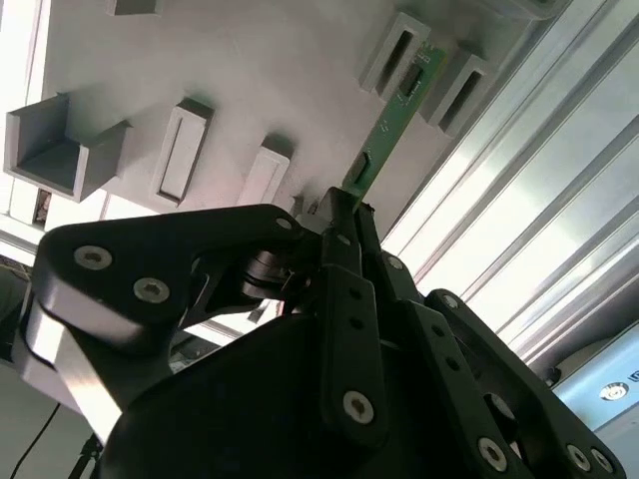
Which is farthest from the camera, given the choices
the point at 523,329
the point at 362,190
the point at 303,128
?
the point at 523,329

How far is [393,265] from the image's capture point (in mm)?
129

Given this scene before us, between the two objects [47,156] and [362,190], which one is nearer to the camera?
[362,190]

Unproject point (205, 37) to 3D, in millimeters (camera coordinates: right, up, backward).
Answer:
(-55, 97, -191)

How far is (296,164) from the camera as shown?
222mm

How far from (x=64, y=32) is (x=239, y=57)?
8.7cm

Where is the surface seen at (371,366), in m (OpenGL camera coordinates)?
(0.010, -0.025, -0.075)

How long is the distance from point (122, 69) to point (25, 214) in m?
0.130

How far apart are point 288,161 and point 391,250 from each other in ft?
0.310

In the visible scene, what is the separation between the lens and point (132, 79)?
20.3 cm

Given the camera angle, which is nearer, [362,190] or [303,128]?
[362,190]

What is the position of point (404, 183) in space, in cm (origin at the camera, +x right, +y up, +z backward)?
(5.0, 3.1, -22.7)

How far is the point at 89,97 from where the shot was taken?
21.0 centimetres

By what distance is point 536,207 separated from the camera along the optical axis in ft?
0.781

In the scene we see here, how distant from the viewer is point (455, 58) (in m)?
0.186

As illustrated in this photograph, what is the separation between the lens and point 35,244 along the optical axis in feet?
0.899

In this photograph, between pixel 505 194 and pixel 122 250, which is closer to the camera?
pixel 122 250

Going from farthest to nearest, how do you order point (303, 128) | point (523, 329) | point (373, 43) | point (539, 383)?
point (523, 329), point (303, 128), point (373, 43), point (539, 383)

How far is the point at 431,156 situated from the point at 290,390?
178 mm

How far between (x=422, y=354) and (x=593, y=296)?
25.1 centimetres

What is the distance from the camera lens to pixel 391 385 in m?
0.083

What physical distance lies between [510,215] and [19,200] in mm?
312

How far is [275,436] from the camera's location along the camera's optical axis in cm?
6.2
